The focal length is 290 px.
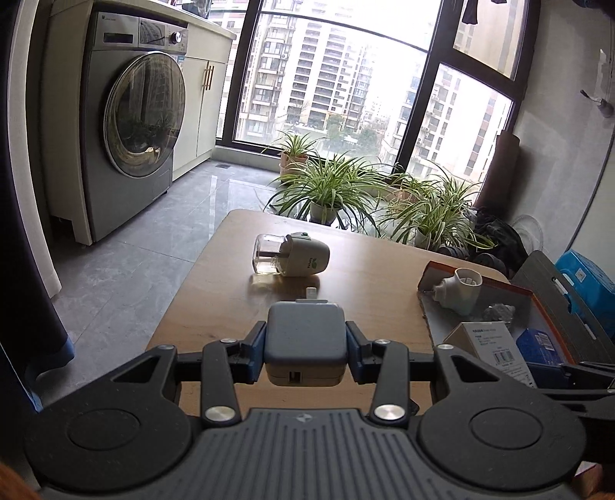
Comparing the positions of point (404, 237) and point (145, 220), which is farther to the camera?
point (404, 237)

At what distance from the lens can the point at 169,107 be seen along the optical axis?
0.95 meters

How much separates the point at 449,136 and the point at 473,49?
0.69 m

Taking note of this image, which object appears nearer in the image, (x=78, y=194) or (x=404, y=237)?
(x=78, y=194)

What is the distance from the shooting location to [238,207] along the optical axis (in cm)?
132.4

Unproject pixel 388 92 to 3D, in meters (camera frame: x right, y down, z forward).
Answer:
(0.529, -1.099, 1.567)

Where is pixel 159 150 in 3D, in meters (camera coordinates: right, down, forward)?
(-0.586, -0.448, 0.975)

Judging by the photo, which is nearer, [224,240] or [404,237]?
[224,240]

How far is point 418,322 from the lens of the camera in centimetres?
33.9

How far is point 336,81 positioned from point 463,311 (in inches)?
67.97

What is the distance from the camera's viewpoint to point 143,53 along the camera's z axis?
0.66 m

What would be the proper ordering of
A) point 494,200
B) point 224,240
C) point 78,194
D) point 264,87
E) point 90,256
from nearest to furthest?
1. point 224,240
2. point 78,194
3. point 90,256
4. point 494,200
5. point 264,87

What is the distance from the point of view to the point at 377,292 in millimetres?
374

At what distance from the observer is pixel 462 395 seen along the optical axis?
0.06 meters

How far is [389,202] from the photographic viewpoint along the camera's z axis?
138.4 centimetres

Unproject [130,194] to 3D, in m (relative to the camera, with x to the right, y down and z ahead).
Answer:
(-0.684, -0.265, 0.944)

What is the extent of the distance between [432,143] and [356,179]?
0.85 meters

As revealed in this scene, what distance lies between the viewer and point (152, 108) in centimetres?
85.3

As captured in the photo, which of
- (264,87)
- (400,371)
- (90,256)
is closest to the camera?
(400,371)

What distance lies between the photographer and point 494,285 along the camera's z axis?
38.1cm

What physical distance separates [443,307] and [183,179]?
4.926 ft

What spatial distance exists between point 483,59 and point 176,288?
7.264ft

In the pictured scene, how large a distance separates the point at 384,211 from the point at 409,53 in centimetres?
113.1
